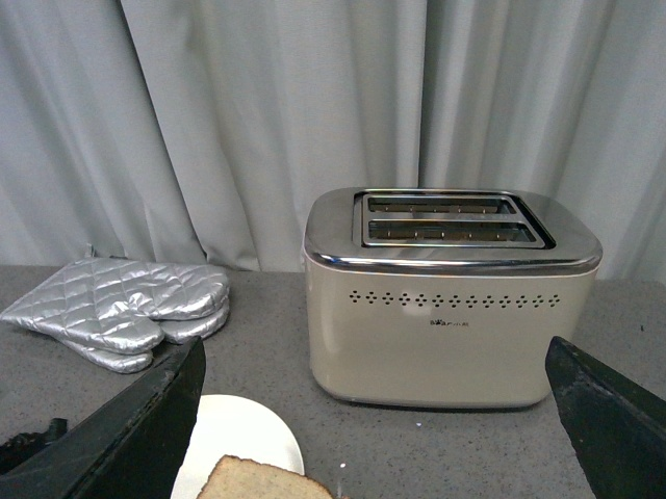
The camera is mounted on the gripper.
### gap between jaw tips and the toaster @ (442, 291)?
24.2 cm

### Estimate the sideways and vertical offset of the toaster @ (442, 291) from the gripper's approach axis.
7.8 cm right / 12.1 cm down

